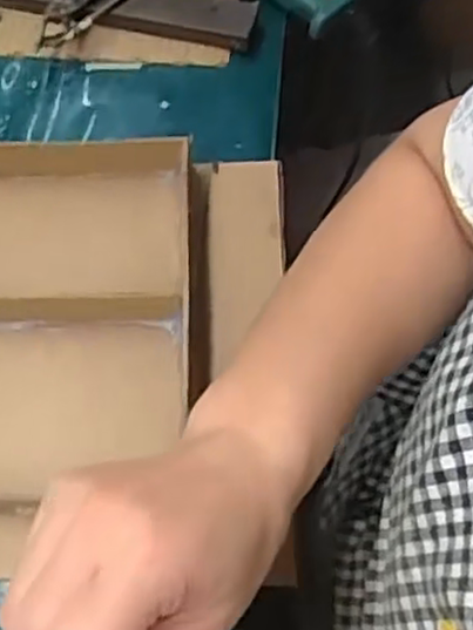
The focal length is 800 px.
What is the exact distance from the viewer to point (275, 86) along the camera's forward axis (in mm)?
527

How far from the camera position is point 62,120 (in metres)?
0.524

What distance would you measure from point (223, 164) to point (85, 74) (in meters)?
0.124

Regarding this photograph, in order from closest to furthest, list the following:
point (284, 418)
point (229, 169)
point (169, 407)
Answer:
1. point (284, 418)
2. point (169, 407)
3. point (229, 169)

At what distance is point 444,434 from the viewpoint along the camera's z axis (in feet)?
1.017

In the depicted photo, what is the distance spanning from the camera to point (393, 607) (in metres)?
0.341

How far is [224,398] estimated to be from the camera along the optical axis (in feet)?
1.119

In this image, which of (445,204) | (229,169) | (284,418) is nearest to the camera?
(284,418)

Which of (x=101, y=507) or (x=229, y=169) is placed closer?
(x=101, y=507)

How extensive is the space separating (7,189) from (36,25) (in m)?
0.131

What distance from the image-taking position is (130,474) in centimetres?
28.7

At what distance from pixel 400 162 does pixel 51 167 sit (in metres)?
0.212

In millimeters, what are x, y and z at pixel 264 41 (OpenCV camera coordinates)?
(17, -181, 542)

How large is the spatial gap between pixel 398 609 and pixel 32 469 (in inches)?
7.82

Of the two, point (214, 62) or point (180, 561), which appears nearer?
point (180, 561)

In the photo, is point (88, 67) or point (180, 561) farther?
point (88, 67)

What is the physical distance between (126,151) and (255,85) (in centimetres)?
10.4

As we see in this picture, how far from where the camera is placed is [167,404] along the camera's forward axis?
444mm

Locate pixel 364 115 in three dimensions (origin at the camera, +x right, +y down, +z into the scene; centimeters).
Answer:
(21.1, -34.0, 141.8)

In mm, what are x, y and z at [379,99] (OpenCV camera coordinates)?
(233, -361, 1396)

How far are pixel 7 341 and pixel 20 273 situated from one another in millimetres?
65

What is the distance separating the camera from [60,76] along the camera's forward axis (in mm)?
534

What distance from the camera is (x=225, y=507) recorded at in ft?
0.907
